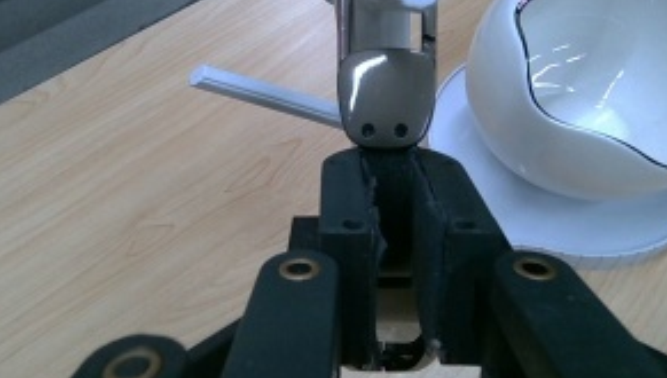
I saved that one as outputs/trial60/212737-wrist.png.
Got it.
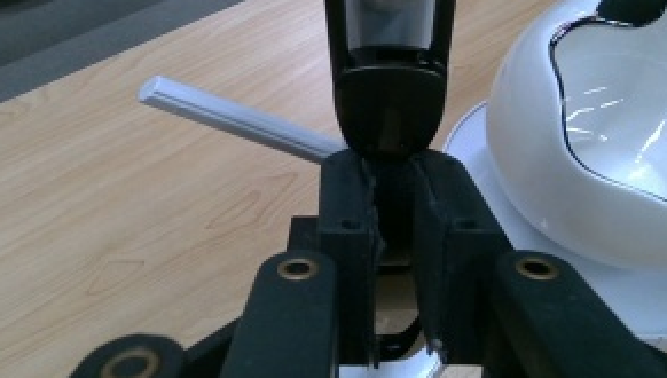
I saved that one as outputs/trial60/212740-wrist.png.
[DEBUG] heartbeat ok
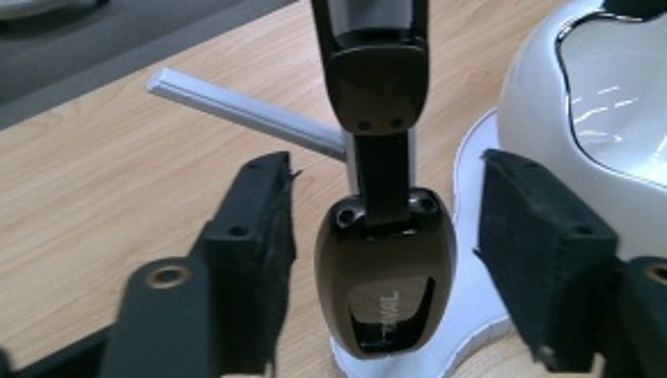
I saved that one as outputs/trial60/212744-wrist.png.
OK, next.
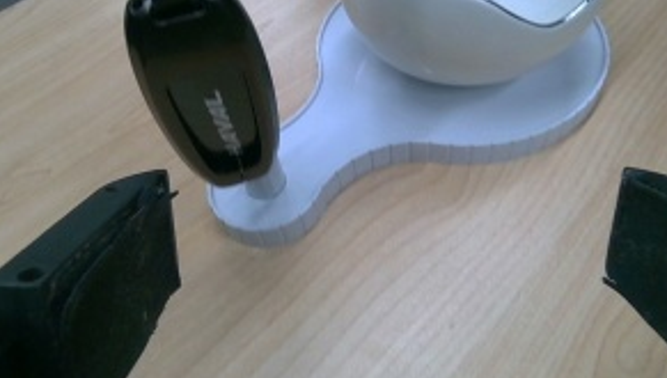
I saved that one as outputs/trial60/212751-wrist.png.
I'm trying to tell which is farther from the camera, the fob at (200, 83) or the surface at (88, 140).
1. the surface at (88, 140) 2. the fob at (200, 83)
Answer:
1.
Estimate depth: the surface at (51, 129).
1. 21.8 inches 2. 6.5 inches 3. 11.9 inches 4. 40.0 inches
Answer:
3.
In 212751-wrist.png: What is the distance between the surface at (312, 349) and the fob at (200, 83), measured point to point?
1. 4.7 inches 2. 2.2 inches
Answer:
1.
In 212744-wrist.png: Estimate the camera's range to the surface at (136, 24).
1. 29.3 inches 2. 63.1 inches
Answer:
2.
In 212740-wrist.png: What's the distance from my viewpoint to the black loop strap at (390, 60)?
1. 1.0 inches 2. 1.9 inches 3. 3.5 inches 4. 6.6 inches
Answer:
3.
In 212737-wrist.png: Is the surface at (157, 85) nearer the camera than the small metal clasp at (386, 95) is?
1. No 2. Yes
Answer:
1.
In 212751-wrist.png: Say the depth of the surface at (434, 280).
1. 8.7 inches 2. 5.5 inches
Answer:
1.
